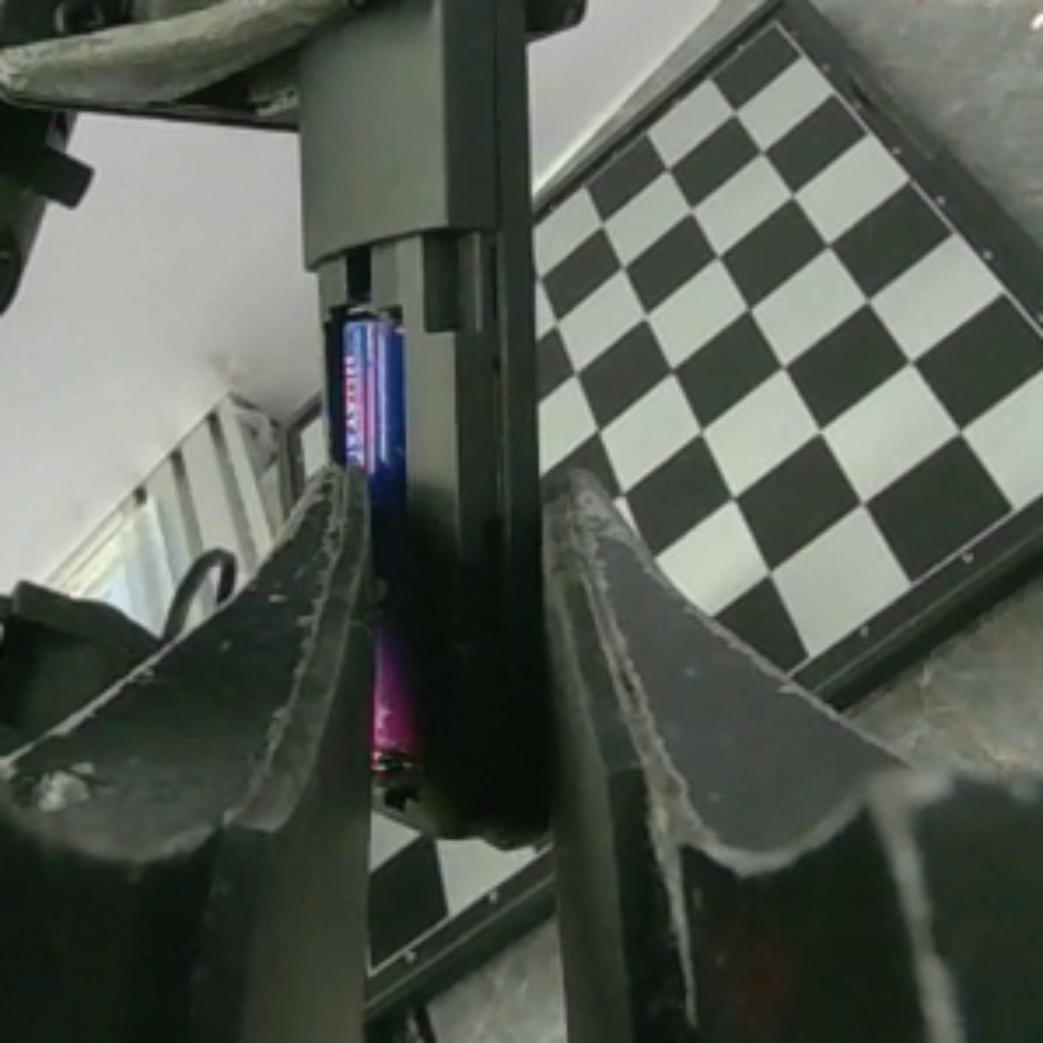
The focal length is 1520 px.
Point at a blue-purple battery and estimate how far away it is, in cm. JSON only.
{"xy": [372, 355], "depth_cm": 14.4}
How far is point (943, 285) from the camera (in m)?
0.48
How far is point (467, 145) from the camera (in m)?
0.14
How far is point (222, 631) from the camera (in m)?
0.10
